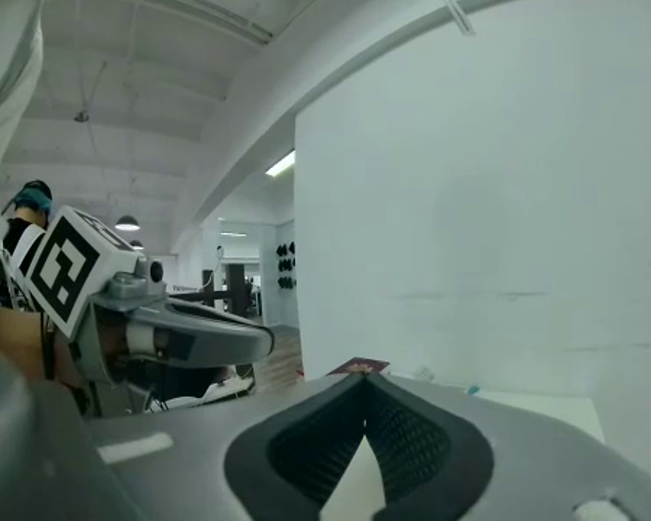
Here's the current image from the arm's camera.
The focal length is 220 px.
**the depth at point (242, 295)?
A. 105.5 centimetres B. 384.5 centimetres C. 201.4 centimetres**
C. 201.4 centimetres

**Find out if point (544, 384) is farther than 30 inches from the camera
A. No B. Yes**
A. No

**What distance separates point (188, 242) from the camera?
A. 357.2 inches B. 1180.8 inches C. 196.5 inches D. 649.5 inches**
C. 196.5 inches

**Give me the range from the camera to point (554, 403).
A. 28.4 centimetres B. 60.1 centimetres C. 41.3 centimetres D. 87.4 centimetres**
A. 28.4 centimetres

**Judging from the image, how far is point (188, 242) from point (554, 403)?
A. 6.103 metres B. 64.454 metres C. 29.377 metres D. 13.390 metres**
A. 6.103 metres

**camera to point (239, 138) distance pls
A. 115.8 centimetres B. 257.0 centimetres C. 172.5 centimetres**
C. 172.5 centimetres

